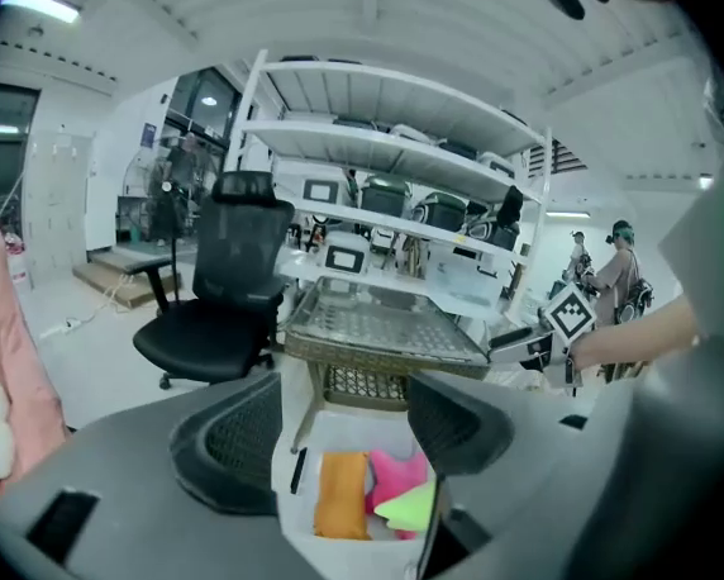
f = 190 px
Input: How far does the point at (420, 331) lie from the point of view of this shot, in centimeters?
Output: ~63.6 centimeters
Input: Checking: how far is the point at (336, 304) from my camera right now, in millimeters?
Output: ~697 millimeters
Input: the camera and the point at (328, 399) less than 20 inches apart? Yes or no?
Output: No
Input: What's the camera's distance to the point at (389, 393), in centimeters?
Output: ~74.8 centimeters
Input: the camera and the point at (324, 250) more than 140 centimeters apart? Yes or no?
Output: No
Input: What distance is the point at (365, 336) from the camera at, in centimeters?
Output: ~52.8 centimeters
